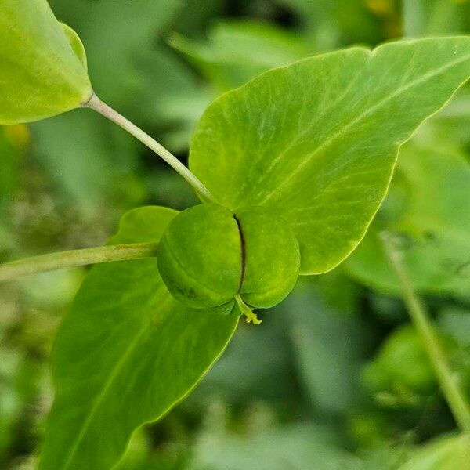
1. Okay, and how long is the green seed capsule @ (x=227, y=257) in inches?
The longest side of the green seed capsule @ (x=227, y=257) is approximately 0.5 inches.
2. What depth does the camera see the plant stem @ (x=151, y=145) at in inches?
The camera sees the plant stem @ (x=151, y=145) at a depth of 4.0 inches.
